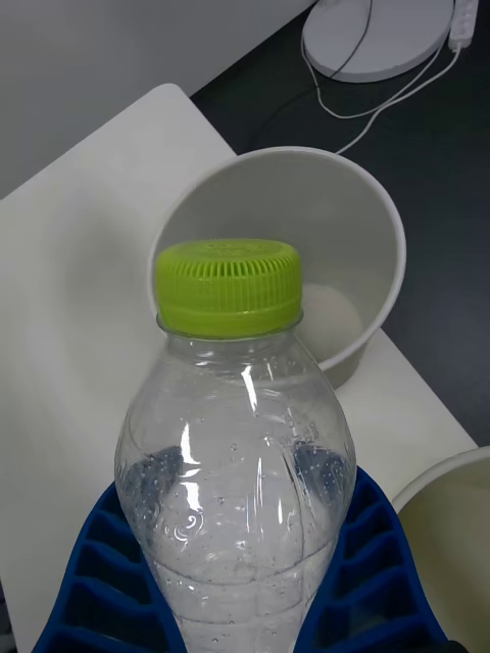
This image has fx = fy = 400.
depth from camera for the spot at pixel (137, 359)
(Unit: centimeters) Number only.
58.5
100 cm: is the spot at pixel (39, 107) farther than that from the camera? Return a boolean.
true
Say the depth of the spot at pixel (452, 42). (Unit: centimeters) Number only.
148.6
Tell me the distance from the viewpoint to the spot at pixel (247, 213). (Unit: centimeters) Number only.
40.9
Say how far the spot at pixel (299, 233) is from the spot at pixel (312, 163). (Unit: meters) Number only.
0.104
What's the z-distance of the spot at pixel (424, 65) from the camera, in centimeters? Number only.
150.9
